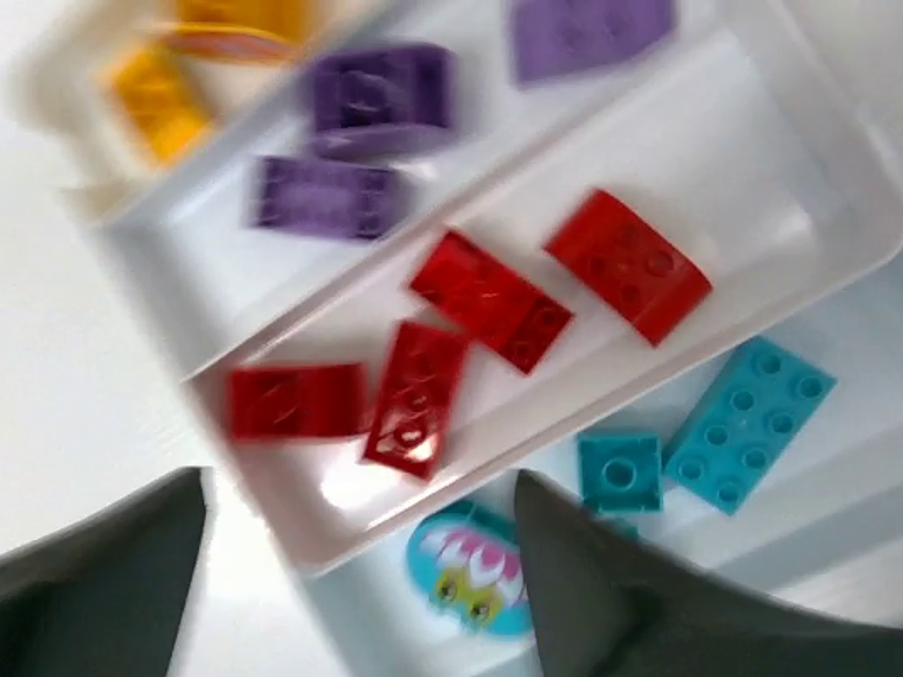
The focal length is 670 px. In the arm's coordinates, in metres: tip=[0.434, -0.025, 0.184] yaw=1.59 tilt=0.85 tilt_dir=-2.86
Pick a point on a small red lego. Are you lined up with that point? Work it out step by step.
Small red lego: pixel (422, 375)
Going straight down, the gripper lands at: (470, 423)
Gap right in the image ≈ -0.018 m
Gap up in the image ≈ 0.021 m
Image right, in the arm's axes = (cos(yaw), sin(yaw)) = (cos(1.59), sin(1.59)) = (-0.019, 1.000)
Image up, in the arm's axes = (-sin(yaw), cos(yaw)) = (-1.000, -0.019)
Move = gap right × image right + gap up × image up = -0.018 × (-0.019, 1.000) + 0.021 × (-1.000, -0.019) = (-0.021, -0.018) m
Goal = tip + move = (0.434, -0.025) + (-0.021, -0.018) = (0.413, -0.043) m
Distance to move = √((-0.021)² + (-0.018)²) = 0.028 m
Lined up (within 0.02 m)? 0.028 ≥ 0.02, so no
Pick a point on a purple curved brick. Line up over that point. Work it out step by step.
Purple curved brick: pixel (561, 37)
Going straight down, the gripper lands at: (470, 423)
Gap right in the image ≈ 0.038 m
Gap up in the image ≈ 0.153 m
Image right, in the arm's axes = (cos(yaw), sin(yaw)) = (cos(1.59), sin(1.59)) = (-0.019, 1.000)
Image up, in the arm's axes = (-sin(yaw), cos(yaw)) = (-1.000, -0.019)
Move = gap right × image right + gap up × image up = 0.038 × (-0.019, 1.000) + 0.153 × (-1.000, -0.019) = (-0.154, 0.035) m
Goal = tip + move = (0.434, -0.025) + (-0.154, 0.035) = (0.280, 0.010) m
Distance to move = √((-0.154)² + 0.035²) = 0.158 m
Lined up before the move (within 0.02 m)? 0.158 ≥ 0.02, so no
